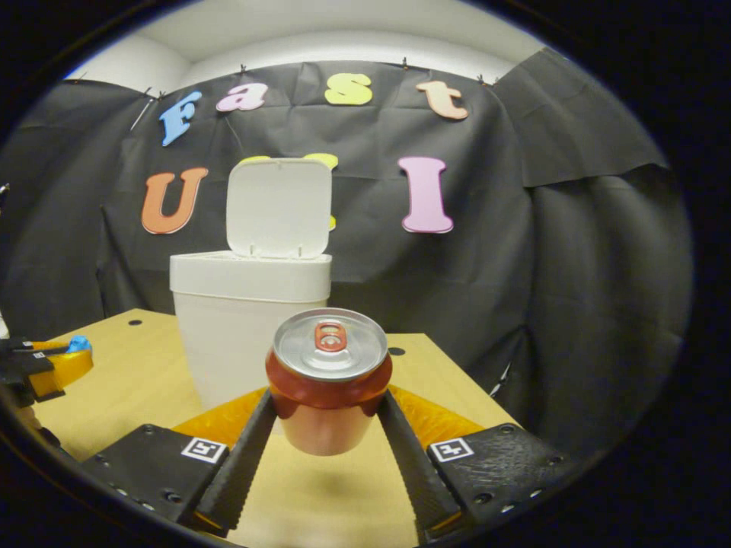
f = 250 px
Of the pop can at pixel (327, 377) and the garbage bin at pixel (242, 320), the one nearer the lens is the pop can.
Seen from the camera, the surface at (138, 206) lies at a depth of 637 millimeters.
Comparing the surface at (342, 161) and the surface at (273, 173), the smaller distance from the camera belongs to the surface at (273, 173).
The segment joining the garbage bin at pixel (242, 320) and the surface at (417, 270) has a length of 621 millimeters.
